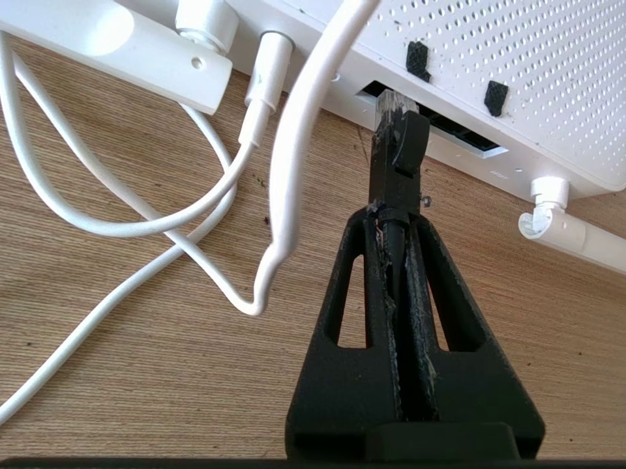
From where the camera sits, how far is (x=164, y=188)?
0.400ft

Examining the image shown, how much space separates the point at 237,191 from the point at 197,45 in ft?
0.135

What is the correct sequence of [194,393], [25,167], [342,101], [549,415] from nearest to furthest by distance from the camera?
1. [25,167]
2. [194,393]
3. [342,101]
4. [549,415]

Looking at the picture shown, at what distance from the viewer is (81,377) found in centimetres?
10.8

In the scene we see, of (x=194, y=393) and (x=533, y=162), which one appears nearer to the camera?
(x=194, y=393)

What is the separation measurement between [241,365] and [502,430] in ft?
0.269

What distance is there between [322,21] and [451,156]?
0.075 meters

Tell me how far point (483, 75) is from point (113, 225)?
11.6 cm

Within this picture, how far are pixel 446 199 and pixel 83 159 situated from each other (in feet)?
0.412

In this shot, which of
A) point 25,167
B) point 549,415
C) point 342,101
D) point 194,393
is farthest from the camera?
point 549,415

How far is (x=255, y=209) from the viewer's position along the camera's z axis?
133 millimetres

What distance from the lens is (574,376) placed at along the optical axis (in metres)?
0.190

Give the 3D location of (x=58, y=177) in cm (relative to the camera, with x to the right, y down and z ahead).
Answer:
(-6.4, -1.4, 11.1)

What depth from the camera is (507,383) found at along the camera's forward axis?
2.80 inches

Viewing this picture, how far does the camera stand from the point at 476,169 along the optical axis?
167mm

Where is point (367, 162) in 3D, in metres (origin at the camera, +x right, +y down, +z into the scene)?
(0.020, -0.026, 0.153)

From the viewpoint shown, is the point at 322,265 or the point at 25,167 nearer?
the point at 25,167

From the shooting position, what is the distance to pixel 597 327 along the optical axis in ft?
0.666

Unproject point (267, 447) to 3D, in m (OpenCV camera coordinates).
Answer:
(-0.013, 0.063, 0.125)

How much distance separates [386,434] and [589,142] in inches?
5.90

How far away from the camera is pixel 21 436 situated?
10.2 cm

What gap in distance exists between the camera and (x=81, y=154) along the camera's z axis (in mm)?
106

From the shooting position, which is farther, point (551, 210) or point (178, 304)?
point (551, 210)
